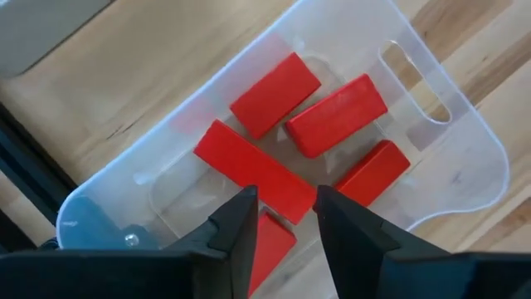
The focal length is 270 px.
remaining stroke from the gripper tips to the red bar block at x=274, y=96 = 0.084 meters
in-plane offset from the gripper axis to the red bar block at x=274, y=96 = left 0.006 meters; up 0.029 meters
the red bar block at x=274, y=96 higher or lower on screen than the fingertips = higher
